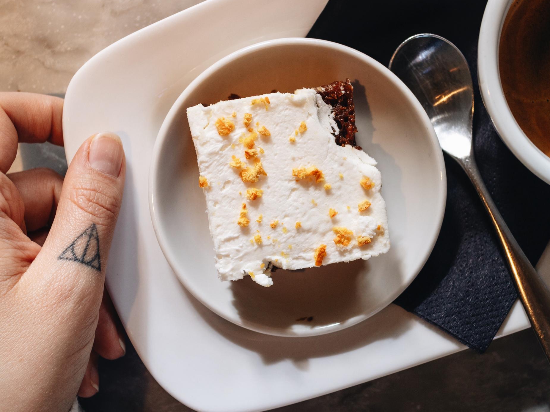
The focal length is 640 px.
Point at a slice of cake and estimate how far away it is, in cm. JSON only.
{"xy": [287, 182], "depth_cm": 20.6}
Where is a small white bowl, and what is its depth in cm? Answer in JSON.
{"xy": [375, 135], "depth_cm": 22.8}
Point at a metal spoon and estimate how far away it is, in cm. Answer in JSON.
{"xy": [457, 140], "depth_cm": 22.2}
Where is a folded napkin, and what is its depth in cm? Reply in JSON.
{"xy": [467, 230], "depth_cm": 22.3}
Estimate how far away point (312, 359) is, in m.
0.223
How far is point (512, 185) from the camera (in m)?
0.222
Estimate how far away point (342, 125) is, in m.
0.216
